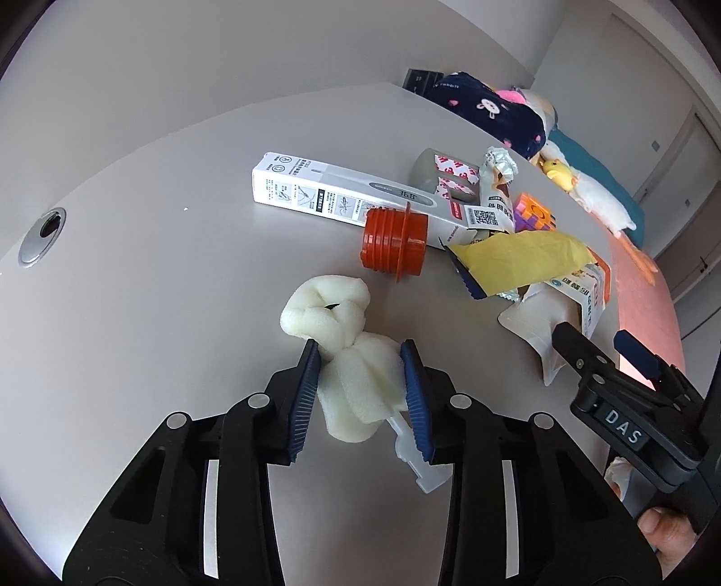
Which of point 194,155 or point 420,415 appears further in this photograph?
point 194,155

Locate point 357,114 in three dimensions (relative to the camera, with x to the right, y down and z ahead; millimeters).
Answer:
(-6, -213, 296)

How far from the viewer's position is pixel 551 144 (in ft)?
4.05

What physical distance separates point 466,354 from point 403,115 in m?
0.34

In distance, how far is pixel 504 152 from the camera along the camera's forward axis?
0.661ft

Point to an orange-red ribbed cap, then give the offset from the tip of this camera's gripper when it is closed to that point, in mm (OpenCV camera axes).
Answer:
[394,239], offset (16, -58, 3)

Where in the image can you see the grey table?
(135, 280)

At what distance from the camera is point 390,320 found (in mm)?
149

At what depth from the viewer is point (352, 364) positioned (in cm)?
10.9

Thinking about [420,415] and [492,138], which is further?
[492,138]

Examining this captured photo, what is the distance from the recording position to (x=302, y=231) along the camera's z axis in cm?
16.9

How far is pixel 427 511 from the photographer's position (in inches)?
3.79

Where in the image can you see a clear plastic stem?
(419,469)

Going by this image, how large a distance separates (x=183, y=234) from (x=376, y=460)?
0.17 meters

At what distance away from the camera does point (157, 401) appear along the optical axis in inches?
3.70

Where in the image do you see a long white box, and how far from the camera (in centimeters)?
(338, 194), 16.2 centimeters

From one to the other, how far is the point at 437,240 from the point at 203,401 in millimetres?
164

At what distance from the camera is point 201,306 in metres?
0.13

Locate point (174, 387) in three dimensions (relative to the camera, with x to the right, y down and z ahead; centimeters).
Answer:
(-8.7, 4.7, 10.1)

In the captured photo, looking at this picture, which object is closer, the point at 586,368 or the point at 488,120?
the point at 586,368

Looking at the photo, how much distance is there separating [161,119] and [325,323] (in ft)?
0.87
